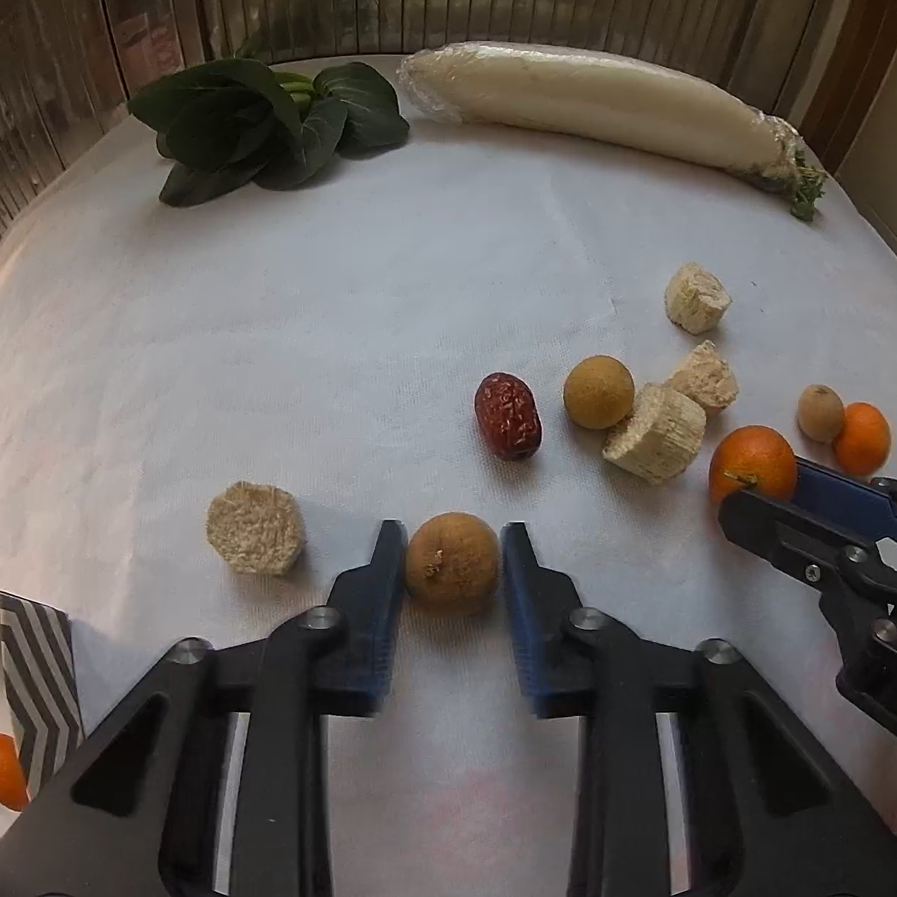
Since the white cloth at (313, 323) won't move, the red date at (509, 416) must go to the left in the image to meet it.
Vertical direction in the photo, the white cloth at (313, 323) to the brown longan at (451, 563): down.
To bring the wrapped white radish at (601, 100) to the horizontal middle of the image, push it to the left.
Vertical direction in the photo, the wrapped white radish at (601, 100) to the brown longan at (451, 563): down.
